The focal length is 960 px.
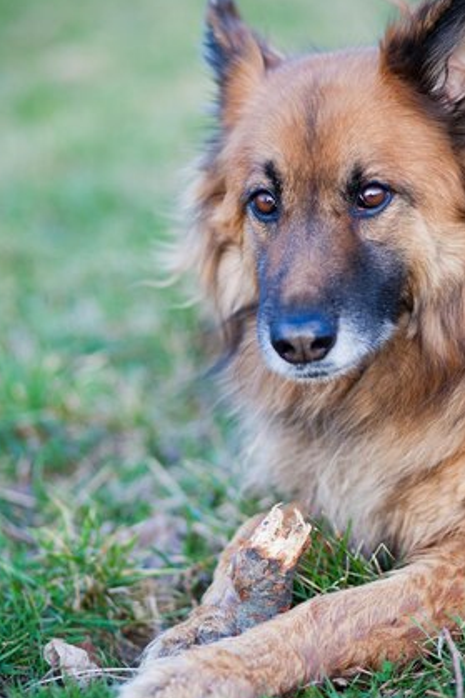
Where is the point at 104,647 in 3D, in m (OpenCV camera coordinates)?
(-0.41, 0.96, 3.13)

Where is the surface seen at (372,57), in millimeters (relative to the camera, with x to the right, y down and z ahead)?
(469, -977, 3187)

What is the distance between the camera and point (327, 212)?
3014 mm

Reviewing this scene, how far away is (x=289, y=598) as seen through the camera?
2.87 m

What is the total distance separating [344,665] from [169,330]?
9.26 feet

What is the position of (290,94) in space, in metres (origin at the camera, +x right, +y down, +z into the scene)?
(0.20, -0.85, 3.20)

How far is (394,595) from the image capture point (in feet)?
9.09

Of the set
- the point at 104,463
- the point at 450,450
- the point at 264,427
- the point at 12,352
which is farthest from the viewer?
the point at 12,352

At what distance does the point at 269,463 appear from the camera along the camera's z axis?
348 cm

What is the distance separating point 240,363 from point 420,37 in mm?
1310

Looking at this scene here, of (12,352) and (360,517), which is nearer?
(360,517)

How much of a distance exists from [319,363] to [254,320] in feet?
1.96

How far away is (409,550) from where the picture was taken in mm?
3026

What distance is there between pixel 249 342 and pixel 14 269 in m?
3.15

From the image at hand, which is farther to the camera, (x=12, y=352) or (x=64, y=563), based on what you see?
(x=12, y=352)

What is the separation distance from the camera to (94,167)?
26.9ft

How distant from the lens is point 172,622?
324 cm

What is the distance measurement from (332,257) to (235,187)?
58 centimetres

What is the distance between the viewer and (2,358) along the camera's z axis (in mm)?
4840

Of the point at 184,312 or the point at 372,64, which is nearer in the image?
the point at 372,64

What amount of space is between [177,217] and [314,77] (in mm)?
944

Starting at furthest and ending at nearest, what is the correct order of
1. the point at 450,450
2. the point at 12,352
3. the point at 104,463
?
the point at 12,352 > the point at 104,463 > the point at 450,450

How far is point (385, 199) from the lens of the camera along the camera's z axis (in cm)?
298
